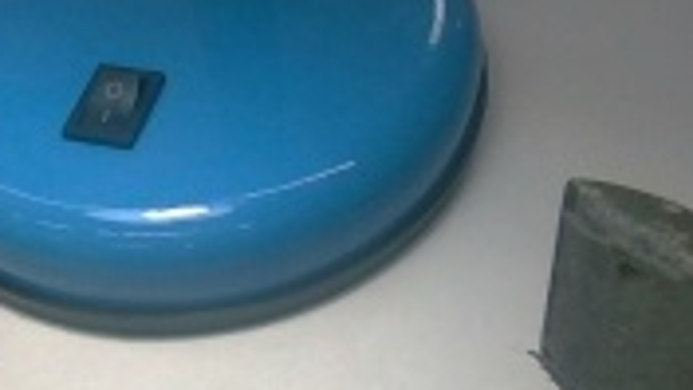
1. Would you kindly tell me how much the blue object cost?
I'm sorry, but the photo doesn't show what the blue object cost, so I can't tell.
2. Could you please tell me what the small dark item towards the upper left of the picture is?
It is a black rocker switch.
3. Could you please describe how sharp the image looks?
The image looks rather soft and slightly blurry, with little fine detail.
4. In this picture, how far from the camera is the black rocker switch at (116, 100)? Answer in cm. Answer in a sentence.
The black rocker switch at (116, 100) sits about 16.8 cm away.
